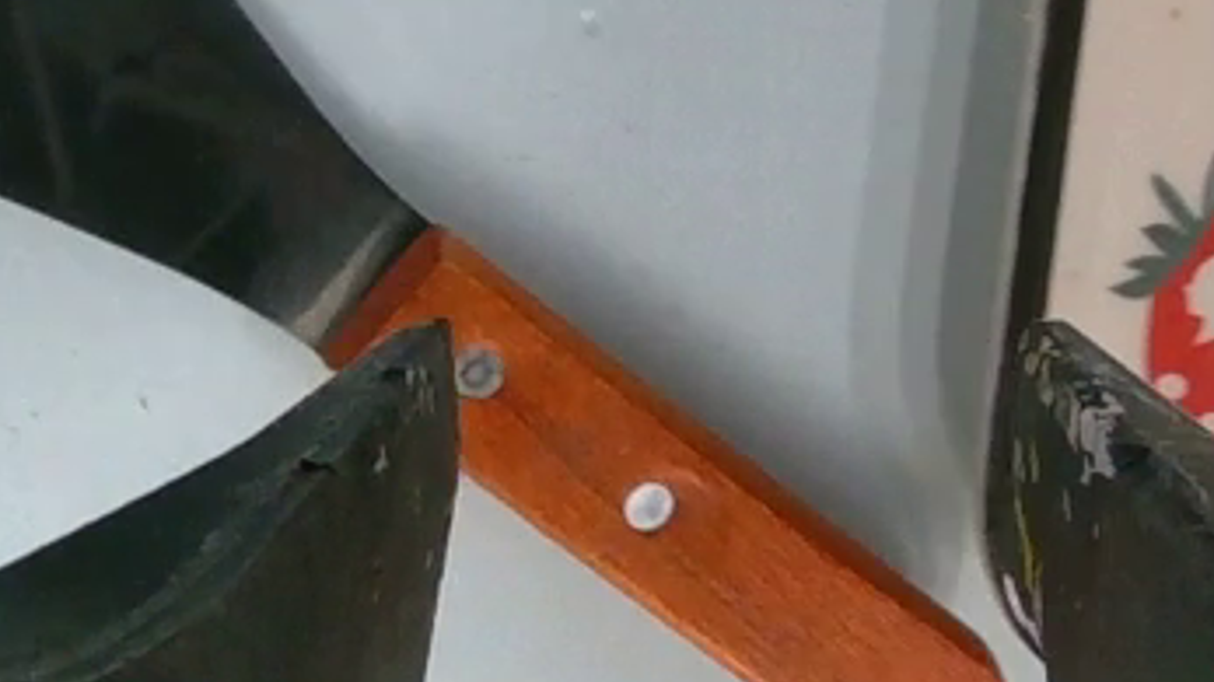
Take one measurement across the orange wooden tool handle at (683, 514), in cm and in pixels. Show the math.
Physical size ≈ 2.2 cm
Endpoints: (627, 588), (732, 452)
Size in the image = √((732 - 627)² + (588 - 452)²) = 172 px
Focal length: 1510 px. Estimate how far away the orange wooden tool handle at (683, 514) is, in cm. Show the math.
Depth = focal length · physical size / size in the image = 1510 · 2.2 / 172 = 19.3 cm
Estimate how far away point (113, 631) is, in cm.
7.6
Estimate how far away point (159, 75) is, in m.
0.178
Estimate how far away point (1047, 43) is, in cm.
21.7
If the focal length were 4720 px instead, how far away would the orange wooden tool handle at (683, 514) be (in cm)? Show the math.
Depth = focal length · physical size / size in the image = 4720 · 2.2 / 172 = 60.4 cm
